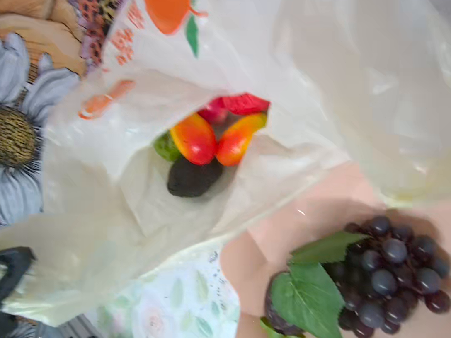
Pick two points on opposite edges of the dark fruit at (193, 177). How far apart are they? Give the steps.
Physical span ≈ 6.8 cm
Opposite edges: (168, 175), (218, 179)
Span in pixels = √((218 - 168)² + (179 - 175)²) = 50 px
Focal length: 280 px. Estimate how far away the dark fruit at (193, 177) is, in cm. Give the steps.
Depth = focal length · physical span / span in pixels = 280 · 6.8 / 50 = 38.1 cm
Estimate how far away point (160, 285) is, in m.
0.454
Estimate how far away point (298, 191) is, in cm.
21.2
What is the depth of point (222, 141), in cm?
35.7
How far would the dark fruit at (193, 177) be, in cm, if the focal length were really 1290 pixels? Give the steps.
Depth = focal length · physical span / span in pixels = 1290 · 6.8 / 50 = 175.4 cm
